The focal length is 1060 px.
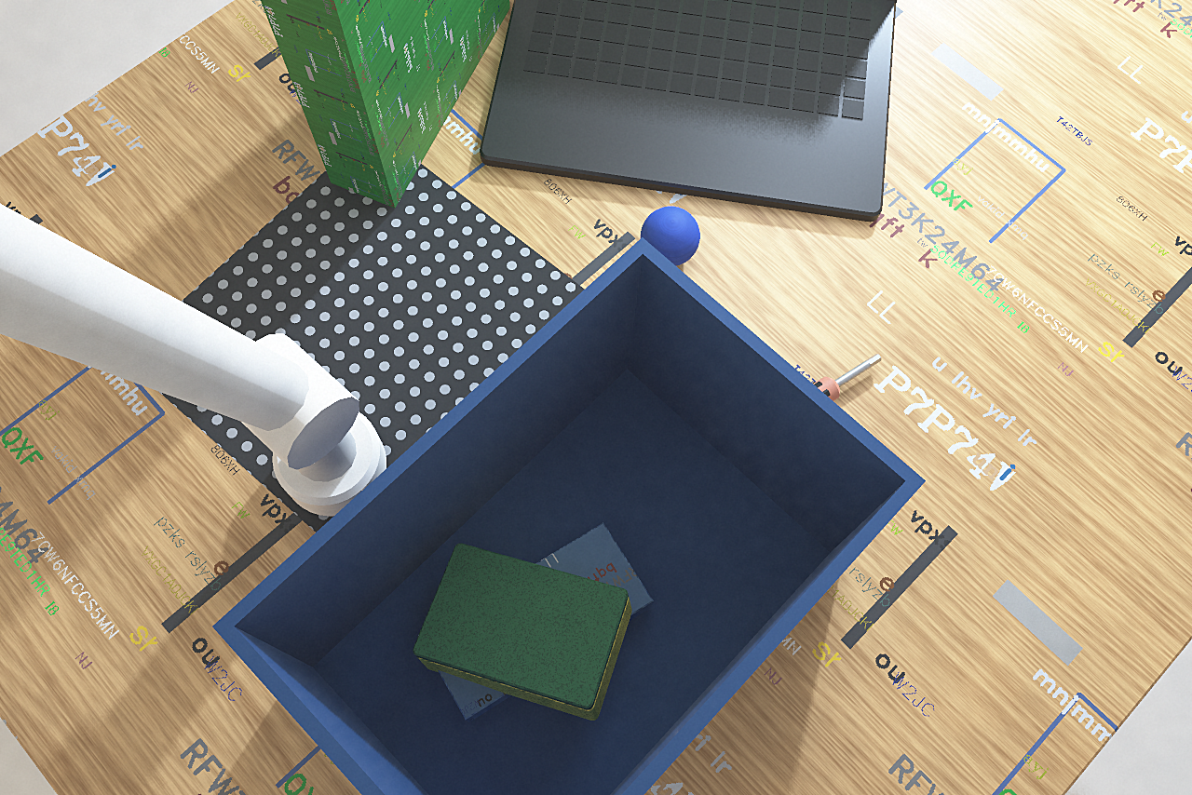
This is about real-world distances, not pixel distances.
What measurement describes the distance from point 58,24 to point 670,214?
5.669 ft

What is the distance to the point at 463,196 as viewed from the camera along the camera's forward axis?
789 millimetres

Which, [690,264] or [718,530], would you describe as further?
[690,264]

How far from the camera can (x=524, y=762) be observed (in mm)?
646

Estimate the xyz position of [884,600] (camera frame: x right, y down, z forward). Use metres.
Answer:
(0.188, 0.133, 0.689)

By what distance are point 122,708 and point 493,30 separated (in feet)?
1.83

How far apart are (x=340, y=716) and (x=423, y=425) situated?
21.4cm

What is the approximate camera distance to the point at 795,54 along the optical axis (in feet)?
2.72

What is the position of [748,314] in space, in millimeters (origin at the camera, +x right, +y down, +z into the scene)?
(110, -60, 761)

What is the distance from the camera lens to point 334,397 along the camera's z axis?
0.57 meters

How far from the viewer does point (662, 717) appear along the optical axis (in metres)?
0.66

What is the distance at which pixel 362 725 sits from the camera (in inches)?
25.01

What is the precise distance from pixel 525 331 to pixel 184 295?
0.24 m

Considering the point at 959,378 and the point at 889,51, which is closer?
the point at 959,378

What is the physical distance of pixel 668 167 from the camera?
0.79 meters

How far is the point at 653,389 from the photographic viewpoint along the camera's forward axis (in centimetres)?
73.0
